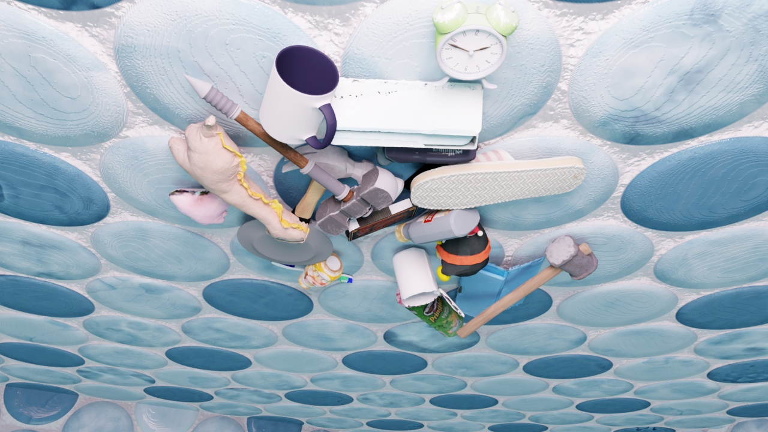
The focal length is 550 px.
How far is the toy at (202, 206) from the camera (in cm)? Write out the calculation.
Edge pixels: (170, 192), (223, 222)
Actual size ~ 10.3 cm
Apparent size = sqrt((223 - 170)**2 + (222 - 192)**2) = 61 px
Distance = focal length * actual size / apparent size = 550 * 10.3 / 61 = 92.9 cm
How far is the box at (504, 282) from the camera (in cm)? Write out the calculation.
Edge pixels: (463, 312), (544, 257)
Actual size ~ 21.1 cm
Apparent size = sqrt((544 - 463)**2 + (312 - 257)**2) = 98 px
Distance = focal length * actual size / apparent size = 550 * 21.1 / 98 = 118.4 cm
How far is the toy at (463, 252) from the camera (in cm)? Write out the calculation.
Edge pixels: (437, 269), (490, 242)
Actual size ~ 10.6 cm
Apparent size = sqrt((490 - 437)**2 + (269 - 242)**2) = 59 px
Distance = focal length * actual size / apparent size = 550 * 10.6 / 59 = 98.8 cm
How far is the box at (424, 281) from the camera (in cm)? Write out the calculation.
Edge pixels: (393, 256), (454, 305)
Actual size ~ 15.2 cm
Apparent size = sqrt((454 - 393)**2 + (305 - 256)**2) = 78 px
Distance = focal length * actual size / apparent size = 550 * 15.2 / 78 = 107.2 cm
